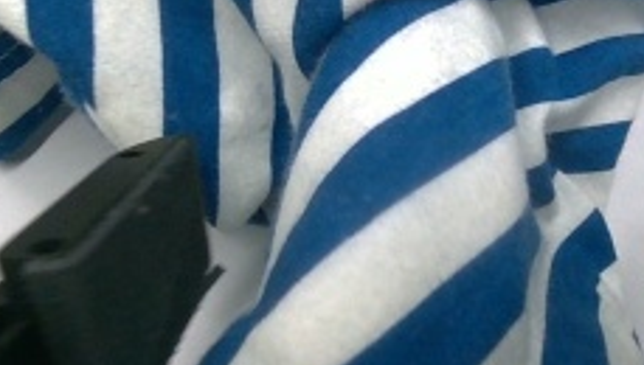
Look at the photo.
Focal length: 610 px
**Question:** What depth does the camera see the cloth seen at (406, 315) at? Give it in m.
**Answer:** approximately 0.06 meters

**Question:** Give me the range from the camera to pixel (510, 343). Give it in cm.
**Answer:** approximately 6 centimeters

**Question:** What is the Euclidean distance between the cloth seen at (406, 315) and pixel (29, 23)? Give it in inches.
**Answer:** approximately 3 inches

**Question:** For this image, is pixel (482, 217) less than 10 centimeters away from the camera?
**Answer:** yep

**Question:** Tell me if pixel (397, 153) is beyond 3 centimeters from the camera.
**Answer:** yep

